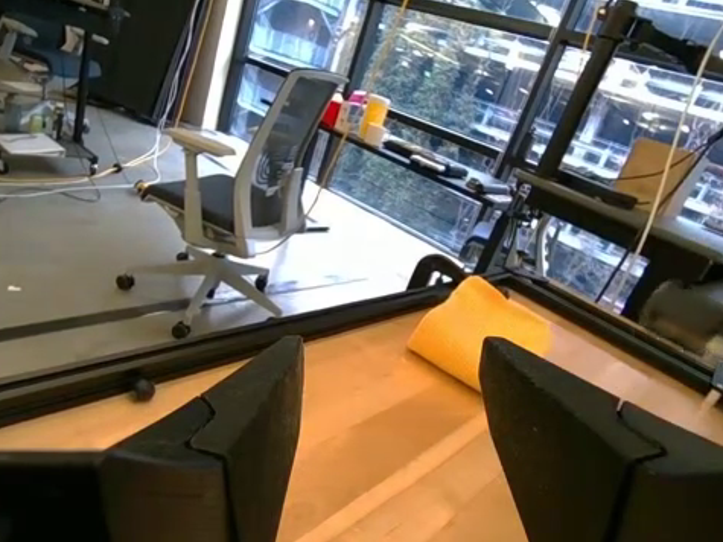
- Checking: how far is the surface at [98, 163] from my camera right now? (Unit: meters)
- 3.06 m
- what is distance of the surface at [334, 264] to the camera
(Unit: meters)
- 3.04 m
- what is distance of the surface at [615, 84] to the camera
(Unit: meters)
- 3.06 m
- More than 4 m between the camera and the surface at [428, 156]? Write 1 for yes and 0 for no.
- 0
